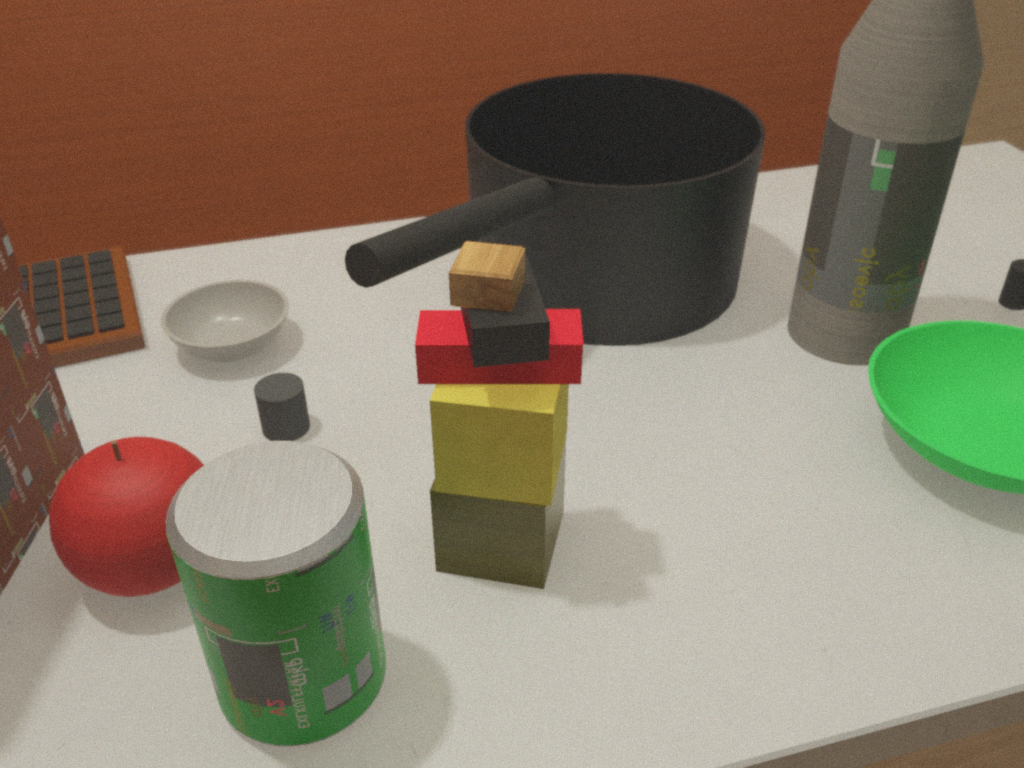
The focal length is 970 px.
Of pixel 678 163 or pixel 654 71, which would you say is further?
pixel 654 71

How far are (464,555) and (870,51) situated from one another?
1.129ft

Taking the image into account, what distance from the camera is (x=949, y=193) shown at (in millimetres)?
822

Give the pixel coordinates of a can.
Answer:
[281, 589]

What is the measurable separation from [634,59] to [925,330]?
0.505m

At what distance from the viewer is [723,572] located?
481 millimetres

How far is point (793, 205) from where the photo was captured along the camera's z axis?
0.806 m

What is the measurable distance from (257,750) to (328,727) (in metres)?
0.032

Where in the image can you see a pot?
(596, 232)

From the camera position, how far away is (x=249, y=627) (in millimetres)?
356

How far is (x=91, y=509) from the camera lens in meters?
0.429

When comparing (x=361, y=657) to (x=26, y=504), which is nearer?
(x=361, y=657)

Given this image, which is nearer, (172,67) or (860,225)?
(860,225)

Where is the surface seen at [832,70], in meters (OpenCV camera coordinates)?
(0.347, -0.339, 1.049)

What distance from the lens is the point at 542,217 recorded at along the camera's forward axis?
0.597 metres

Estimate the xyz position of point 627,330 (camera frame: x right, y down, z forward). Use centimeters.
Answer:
(7.6, -3.5, 63.4)

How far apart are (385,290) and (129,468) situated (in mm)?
293

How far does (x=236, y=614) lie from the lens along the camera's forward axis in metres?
0.352

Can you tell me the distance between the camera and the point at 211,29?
33.68 inches
